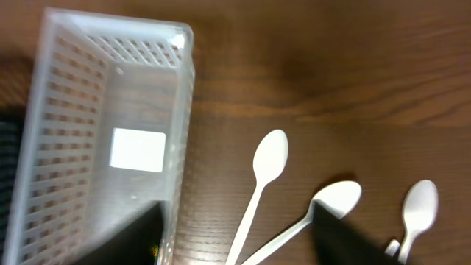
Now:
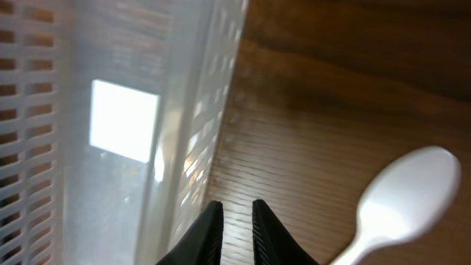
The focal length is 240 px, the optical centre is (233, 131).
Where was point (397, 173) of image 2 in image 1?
[262, 145]
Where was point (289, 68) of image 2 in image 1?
[203, 107]
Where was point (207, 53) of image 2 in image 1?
[163, 107]
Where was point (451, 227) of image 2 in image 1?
[293, 166]
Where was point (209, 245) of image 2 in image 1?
on the gripper
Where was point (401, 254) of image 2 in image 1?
[278, 187]
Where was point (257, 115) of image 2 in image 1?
[193, 132]
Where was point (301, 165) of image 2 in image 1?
[219, 153]
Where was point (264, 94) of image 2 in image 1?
[194, 121]
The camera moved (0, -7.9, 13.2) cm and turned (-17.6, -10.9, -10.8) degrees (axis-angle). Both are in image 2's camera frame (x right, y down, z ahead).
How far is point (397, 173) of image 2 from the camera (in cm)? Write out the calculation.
Match in image 1: (262, 145)
Lens distortion: small
Without the rotation = (262, 145) rotated by (17.6, 10.9, 10.8) degrees = (315, 79)
Parallax in y = 79 - 173 = -94 px
Pixels from centre = 79 - 131 = -52 px
Depth = (focal length * move down - pixels from centre * move ahead) / parallax = (240 * (-7.9) - (-52) * 13.2) / (-94) = (-1896 - (-686.4)) / (-94) = -1209.6 / (-94) = 12.9 cm
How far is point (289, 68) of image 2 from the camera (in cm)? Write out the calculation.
Match in image 1: (203, 107)
Lens distortion: small
Without the rotation = (203, 107) rotated by (17.6, 10.9, 10.8) degrees = (261, 27)
Parallax in y = 27 - 68 = -41 px
Pixels from centre = 27 - 131 = -104 px
Depth = (focal length * move down - pixels from centre * move ahead) / parallax = (240 * (-7.9) - (-104) * 13.2) / (-41) = (-1896 - (-1372.8)) / (-41) = -523.2 / (-41) = 12.8 cm
